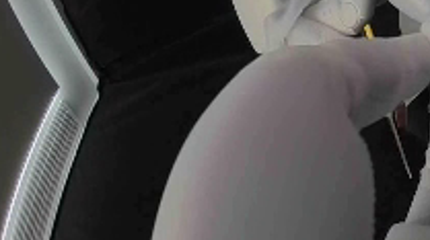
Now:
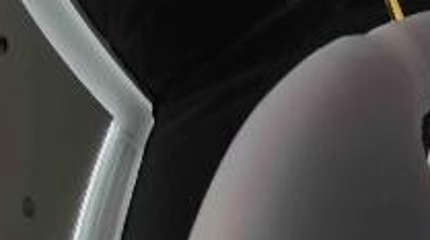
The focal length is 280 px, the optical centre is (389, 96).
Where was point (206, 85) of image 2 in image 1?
[157, 69]
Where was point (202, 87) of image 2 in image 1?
[153, 71]
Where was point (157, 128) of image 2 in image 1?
[101, 105]
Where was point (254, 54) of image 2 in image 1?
[209, 47]
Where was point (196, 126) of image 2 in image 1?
[143, 111]
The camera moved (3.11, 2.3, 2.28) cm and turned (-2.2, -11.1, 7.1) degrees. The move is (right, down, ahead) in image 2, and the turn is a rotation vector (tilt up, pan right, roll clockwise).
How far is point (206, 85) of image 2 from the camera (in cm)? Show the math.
Same point in image 1: (157, 69)
Lens distortion: too large to triangulate
Depth ≈ 127.5 cm
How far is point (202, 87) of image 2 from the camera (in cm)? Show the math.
Same point in image 1: (153, 71)
Lens distortion: too large to triangulate
Depth ≈ 127.6 cm
